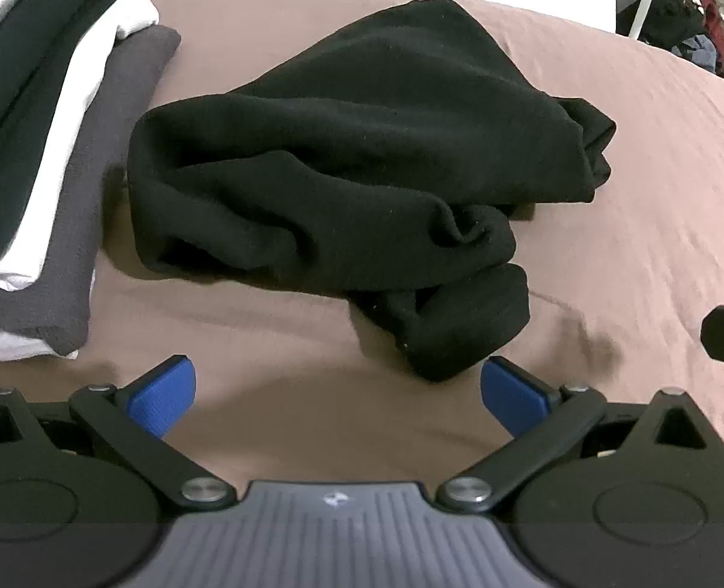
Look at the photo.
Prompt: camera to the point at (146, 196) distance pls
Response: Its depth is about 20 cm.

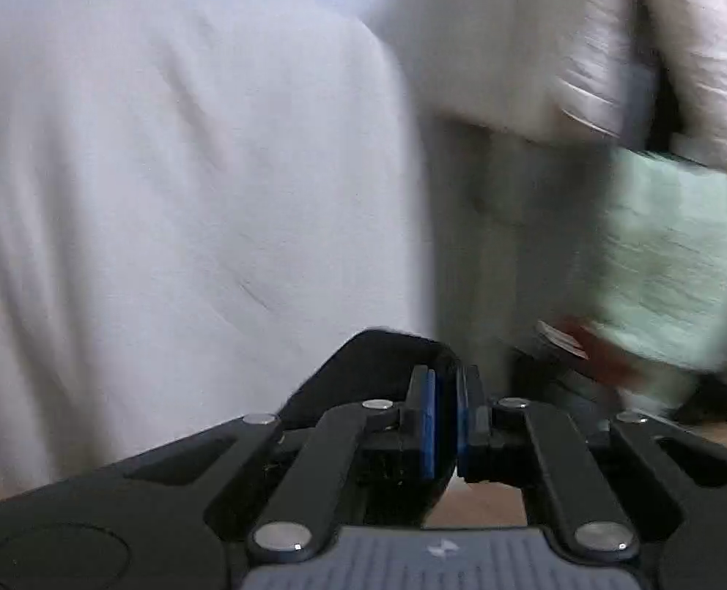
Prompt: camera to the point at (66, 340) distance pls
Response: Its depth is about 70 cm.

